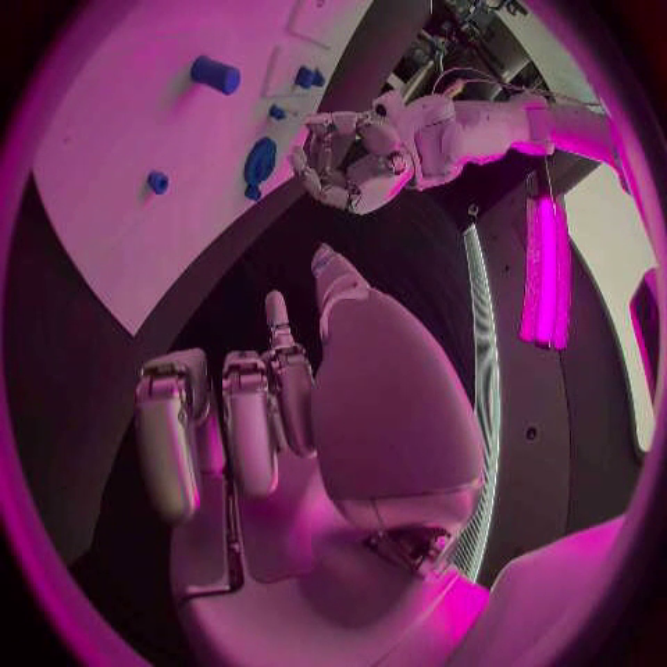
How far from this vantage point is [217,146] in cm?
13.9

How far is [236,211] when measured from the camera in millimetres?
260

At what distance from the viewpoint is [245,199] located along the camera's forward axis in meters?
0.26

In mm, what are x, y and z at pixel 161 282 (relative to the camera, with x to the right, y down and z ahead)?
(-205, -50, 175)

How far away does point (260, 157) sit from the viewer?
0.20 meters

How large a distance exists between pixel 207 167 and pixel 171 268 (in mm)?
109

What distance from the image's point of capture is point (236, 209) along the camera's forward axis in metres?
0.25

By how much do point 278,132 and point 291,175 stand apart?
0.15 metres

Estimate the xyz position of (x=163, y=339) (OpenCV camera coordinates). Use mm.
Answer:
(-275, 8, 241)

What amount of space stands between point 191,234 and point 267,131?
5.98 inches

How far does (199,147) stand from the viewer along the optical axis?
11.8 centimetres

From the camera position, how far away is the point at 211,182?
0.17 metres

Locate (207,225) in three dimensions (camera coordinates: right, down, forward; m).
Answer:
(-0.165, -0.118, 0.210)

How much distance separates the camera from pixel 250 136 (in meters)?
0.17

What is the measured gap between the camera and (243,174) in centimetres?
21.5

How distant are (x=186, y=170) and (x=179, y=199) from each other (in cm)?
2.6
